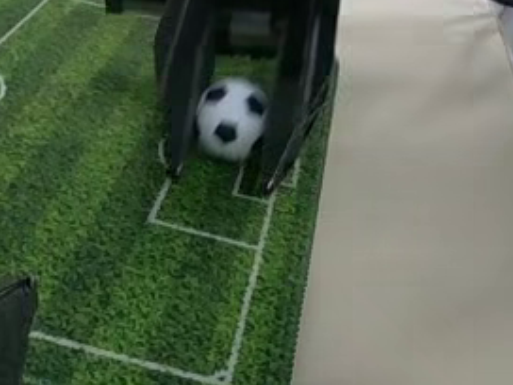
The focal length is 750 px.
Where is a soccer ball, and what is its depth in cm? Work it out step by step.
Position in the image: (234, 104)
Opposite edges: (231, 78), (231, 161)
Size in the image = 161 - 78 = 83 px
True size ~ 2.4 cm
Distance from the camera = focal length * true size / size in the image = 750 * 2.4 / 83 = 21.7 cm
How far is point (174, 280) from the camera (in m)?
0.176
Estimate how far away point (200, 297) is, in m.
0.172
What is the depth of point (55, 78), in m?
0.243
